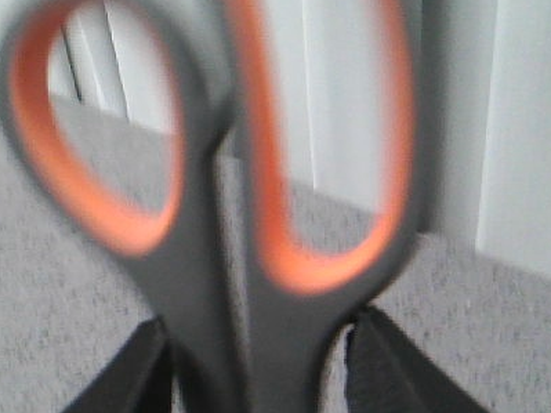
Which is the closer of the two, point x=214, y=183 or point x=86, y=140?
It looks like point x=214, y=183 is nearer.
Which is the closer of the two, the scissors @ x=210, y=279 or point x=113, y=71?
It looks like the scissors @ x=210, y=279 is nearer.
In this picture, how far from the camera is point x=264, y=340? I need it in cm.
Point x=264, y=340 sits about 11 centimetres away.
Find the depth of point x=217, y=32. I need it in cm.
Its depth is about 10 centimetres.
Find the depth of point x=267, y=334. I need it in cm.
11 centimetres, roughly.
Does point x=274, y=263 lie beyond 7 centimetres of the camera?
Yes
